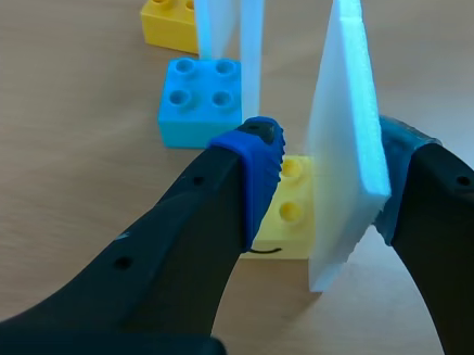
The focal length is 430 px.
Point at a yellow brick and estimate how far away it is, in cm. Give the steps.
Pixel: (286, 231)
Opposite edges: (274, 258), (312, 172)
Size in the image = √((312 - 274)² + (258 - 172)²) = 94 px
True size ≈ 3.2 cm
Distance = focal length × true size / size in the image = 430 × 3.2 / 94 = 14.6 cm
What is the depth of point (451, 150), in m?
0.18
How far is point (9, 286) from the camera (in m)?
0.13
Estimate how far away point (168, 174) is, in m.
0.16
